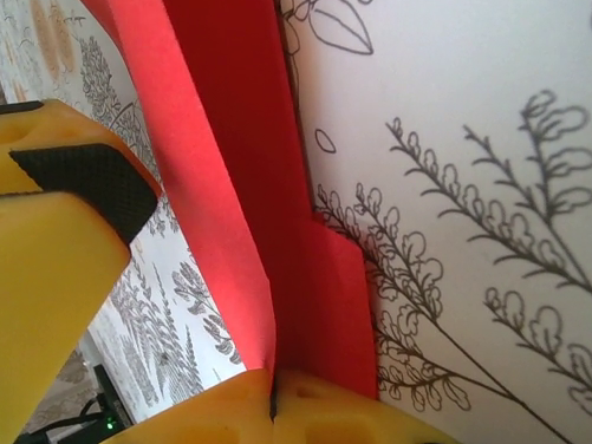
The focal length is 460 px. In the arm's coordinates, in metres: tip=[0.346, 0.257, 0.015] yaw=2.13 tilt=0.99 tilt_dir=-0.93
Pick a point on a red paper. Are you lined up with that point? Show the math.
Red paper: at (182, 0)
Spot straight below the gripper: (302, 375)
Offset right in the image: about -0.008 m
Offset up in the image: about 0.072 m
Image right, in the arm's axes = (cos(yaw), sin(yaw)) = (cos(2.13), sin(2.13)) = (-0.531, 0.848)
Image up, in the arm's axes = (-sin(yaw), cos(yaw)) = (-0.848, -0.531)
Move = offset right * image right + offset up * image up = -0.008 * (-0.531, 0.848) + 0.072 * (-0.848, -0.531) = (-0.057, -0.045) m
Target = tip + move = (0.346, 0.257) + (-0.057, -0.045) = (0.289, 0.212) m
Length of the move = sqrt((-0.057)^2 + (-0.045)^2) = 0.073 m
Lined up (within 0.02 m)? 0.073 >= 0.02, so no
